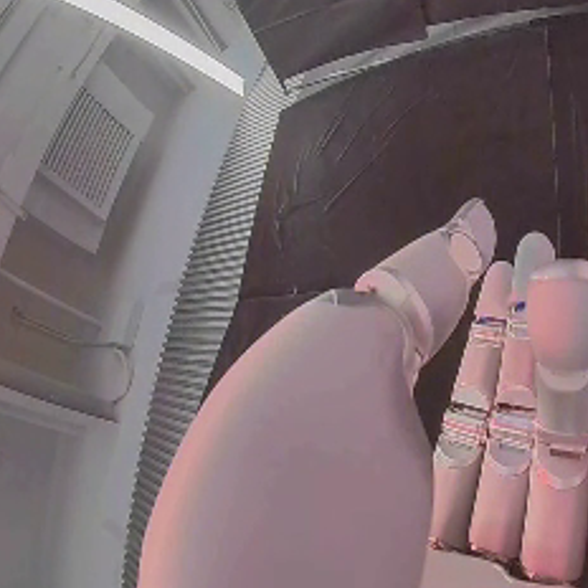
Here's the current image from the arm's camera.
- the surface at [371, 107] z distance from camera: 113 cm.
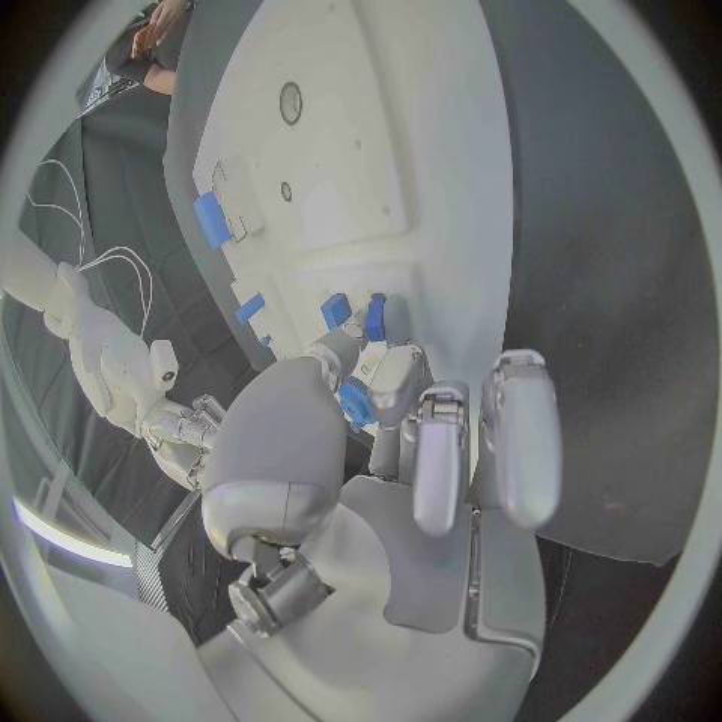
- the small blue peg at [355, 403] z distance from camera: 22 cm.
